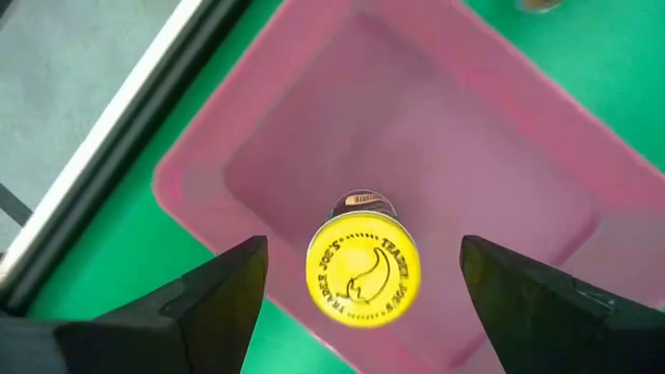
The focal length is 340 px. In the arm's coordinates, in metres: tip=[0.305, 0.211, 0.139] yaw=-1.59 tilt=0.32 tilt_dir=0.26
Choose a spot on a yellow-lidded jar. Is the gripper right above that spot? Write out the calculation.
Yellow-lidded jar: pixel (363, 271)
Going straight down, the gripper lands at: (367, 233)
Offset right in the picture: about -0.002 m
Offset up in the picture: about -0.016 m
Picture right, in the arm's axes = (cos(yaw), sin(yaw)) = (cos(-1.59), sin(-1.59)) = (-0.019, -1.000)
Picture up, in the arm's axes = (-sin(yaw), cos(yaw)) = (1.000, -0.019)
Move = offset right * picture right + offset up * picture up = -0.002 * (-0.019, -1.000) + (-0.016) * (1.000, -0.019) = (-0.016, 0.002) m
Target = tip + move = (0.305, 0.211) + (-0.016, 0.002) = (0.289, 0.213) m
Distance to move = sqrt((-0.016)^2 + 0.002^2) = 0.016 m
Lined up (within 0.02 m)? 0.016 < 0.02, so yes
